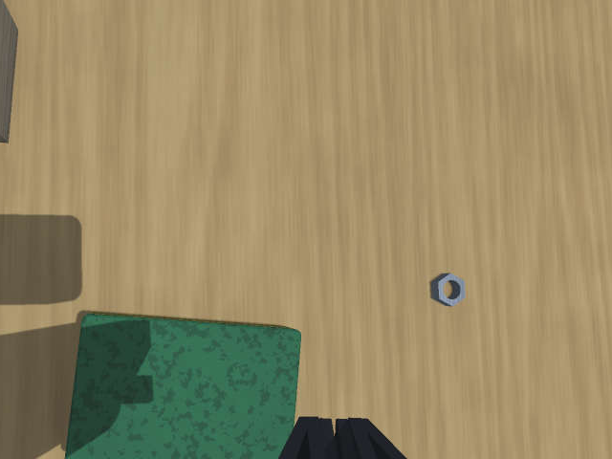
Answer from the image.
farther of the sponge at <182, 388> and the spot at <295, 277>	spot at <295, 277>
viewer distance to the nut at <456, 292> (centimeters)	33
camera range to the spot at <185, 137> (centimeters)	31
